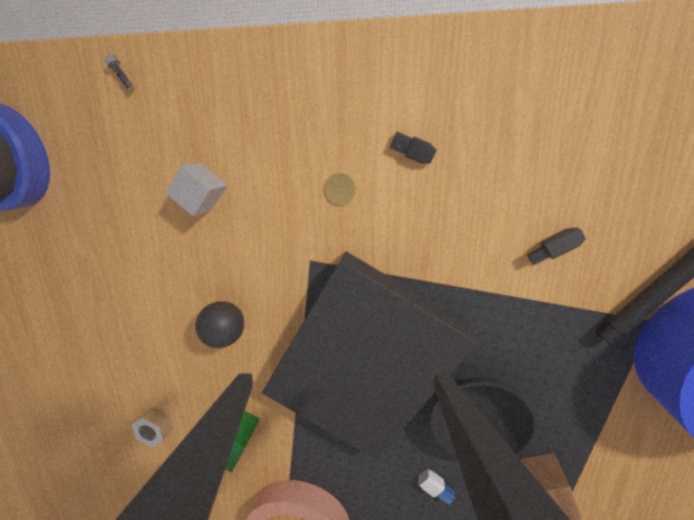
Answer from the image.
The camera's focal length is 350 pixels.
1. Please estimate how far the cube near 195,189 lies from pixel 3,341.
(A) 3.9 inches (B) 7.0 inches (C) 2.2 inches (D) 12.6 inches
D
2. Which one's nearer, the plug near 413,147 or the ball near 219,324?
(A) the plug (B) the ball
A
3. Compute the norm of the vector from the box near 368,356 to the ball near 219,324.
(A) 3.1 inches (B) 4.8 inches (C) 2.0 inches
B
4. What's the distance between the marker near 648,299 and the coin near 339,189?
(A) 18.6 inches (B) 4.4 inches (C) 9.0 inches (D) 2.1 inches
C
5. What's the depth to the marker near 648,299?
(A) 6.7 inches (B) 9.4 inches
B
6. Give me the depth of the cube near 195,189.
(A) 4.3 inches (B) 6.5 inches (C) 15.3 inches (D) 10.0 inches
D
